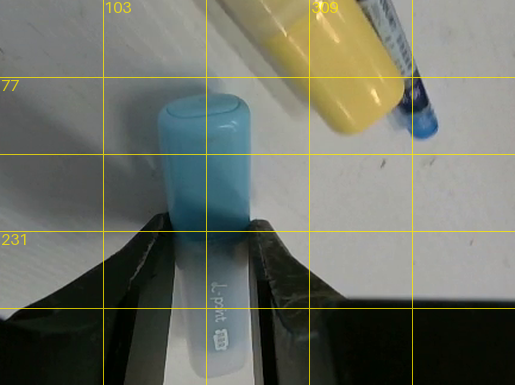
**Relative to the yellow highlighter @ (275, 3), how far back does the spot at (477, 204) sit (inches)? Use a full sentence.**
The spot at (477, 204) is farther from the camera than the yellow highlighter @ (275, 3) by 3.9 inches.

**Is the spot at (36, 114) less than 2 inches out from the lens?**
no

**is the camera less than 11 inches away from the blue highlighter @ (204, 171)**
yes

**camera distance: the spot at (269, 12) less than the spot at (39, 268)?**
yes

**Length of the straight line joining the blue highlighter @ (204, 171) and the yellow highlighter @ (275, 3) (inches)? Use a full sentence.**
The distance from the blue highlighter @ (204, 171) to the yellow highlighter @ (275, 3) is 1.7 inches.

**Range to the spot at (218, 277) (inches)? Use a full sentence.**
The distance between the lens and the spot at (218, 277) is 5.7 inches.

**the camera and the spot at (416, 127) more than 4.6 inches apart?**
yes

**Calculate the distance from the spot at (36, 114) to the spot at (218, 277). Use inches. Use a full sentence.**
The direct distance between the spot at (36, 114) and the spot at (218, 277) works out to 2.8 inches.

